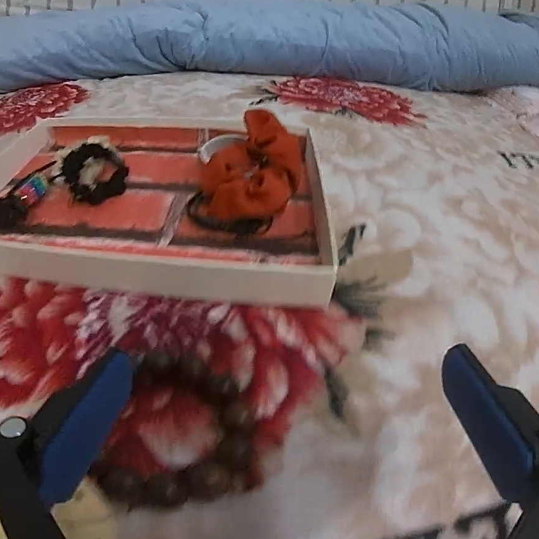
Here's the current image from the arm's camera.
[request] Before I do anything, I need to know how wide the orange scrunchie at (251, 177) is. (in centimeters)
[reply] ~9.0 cm
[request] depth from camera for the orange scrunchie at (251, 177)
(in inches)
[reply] ~11.4 in
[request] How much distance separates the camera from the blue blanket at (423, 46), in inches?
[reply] ~27.9 in
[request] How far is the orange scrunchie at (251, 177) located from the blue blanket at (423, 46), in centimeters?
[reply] ~64.1 cm
